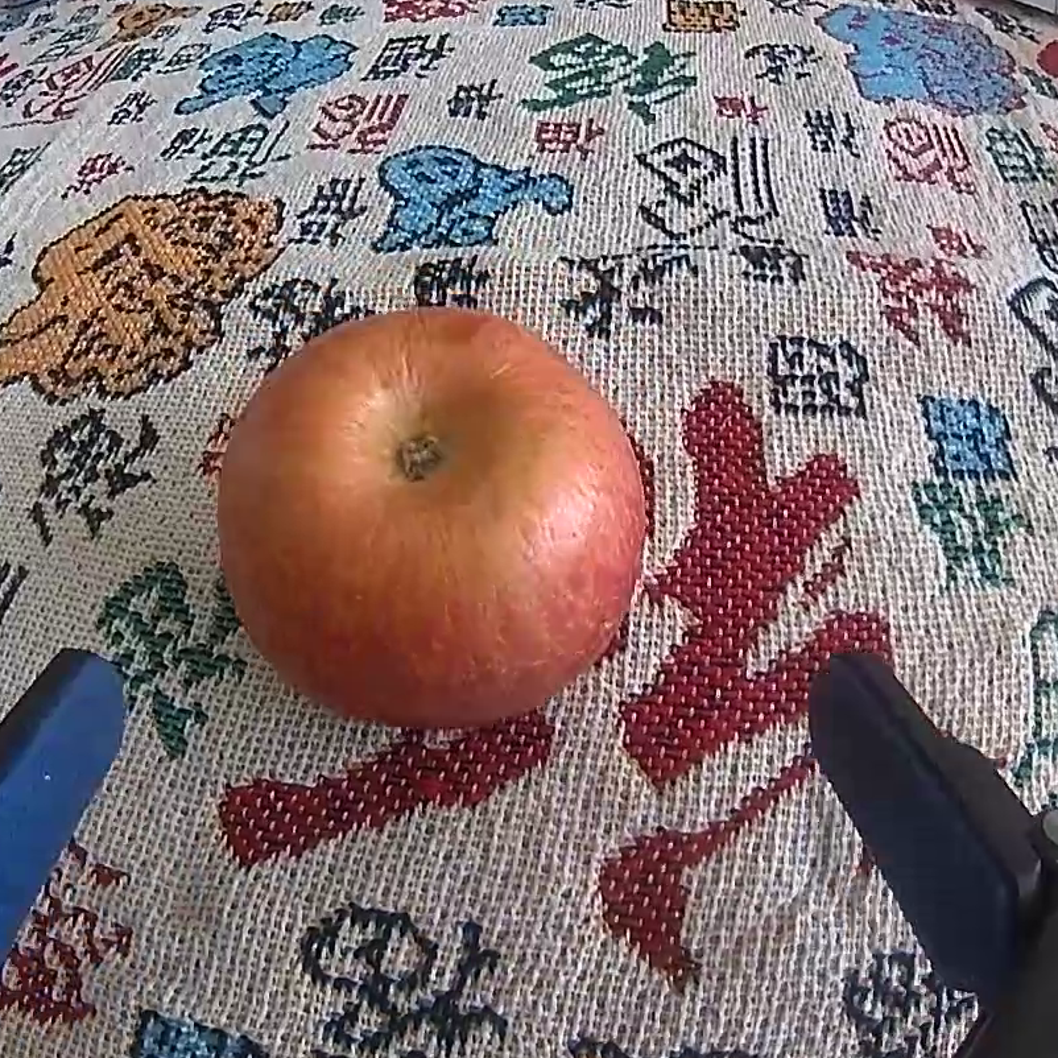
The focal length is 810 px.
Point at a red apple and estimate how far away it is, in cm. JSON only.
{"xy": [432, 517], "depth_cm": 10.4}
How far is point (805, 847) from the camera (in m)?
0.113
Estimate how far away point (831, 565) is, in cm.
14.5
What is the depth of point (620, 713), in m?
0.133
